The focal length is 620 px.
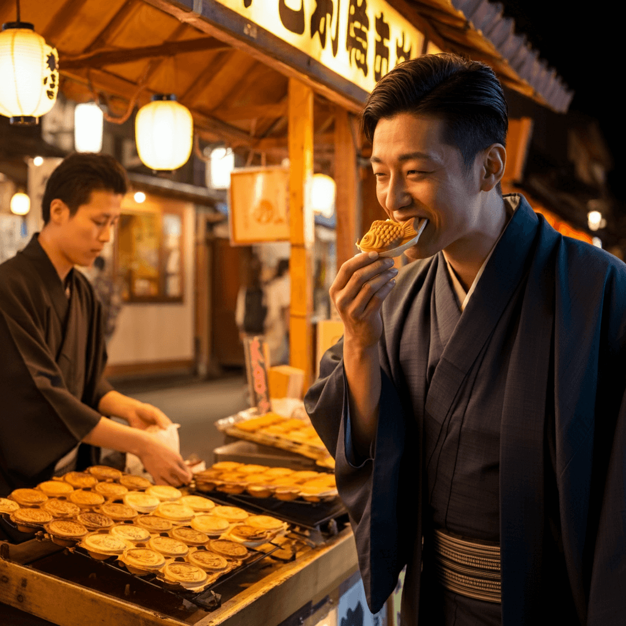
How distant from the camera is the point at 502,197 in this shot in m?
2.08

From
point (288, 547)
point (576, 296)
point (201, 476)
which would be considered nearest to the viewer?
point (576, 296)

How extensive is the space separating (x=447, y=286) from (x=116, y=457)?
8.32ft

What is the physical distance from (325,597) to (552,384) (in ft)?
4.60

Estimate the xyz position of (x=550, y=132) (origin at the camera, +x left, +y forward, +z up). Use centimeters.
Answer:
(-883, 2316, 670)

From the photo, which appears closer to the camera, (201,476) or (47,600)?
(47,600)

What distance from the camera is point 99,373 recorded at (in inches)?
150

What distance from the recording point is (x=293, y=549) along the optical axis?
2479 mm

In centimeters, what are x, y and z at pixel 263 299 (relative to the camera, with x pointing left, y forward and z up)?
(96, 1198, 26)

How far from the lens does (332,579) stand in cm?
260

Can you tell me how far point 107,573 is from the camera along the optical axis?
2.28 meters

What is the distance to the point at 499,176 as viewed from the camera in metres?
1.87

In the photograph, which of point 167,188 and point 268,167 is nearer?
point 268,167

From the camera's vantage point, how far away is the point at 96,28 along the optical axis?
515 cm

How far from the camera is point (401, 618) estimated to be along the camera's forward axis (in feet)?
7.23

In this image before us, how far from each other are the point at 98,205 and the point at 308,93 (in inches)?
105

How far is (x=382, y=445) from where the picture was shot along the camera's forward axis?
6.67ft

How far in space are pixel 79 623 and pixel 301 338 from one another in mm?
3518

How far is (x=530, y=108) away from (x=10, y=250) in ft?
45.2

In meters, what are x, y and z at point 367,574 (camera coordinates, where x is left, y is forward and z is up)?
(-0.18, 2.08, -0.87)

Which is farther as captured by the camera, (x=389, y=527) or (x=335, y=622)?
(x=335, y=622)

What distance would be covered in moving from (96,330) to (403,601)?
2424 millimetres

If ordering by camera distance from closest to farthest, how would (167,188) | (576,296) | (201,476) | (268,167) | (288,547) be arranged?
(576,296) → (288,547) → (201,476) → (268,167) → (167,188)
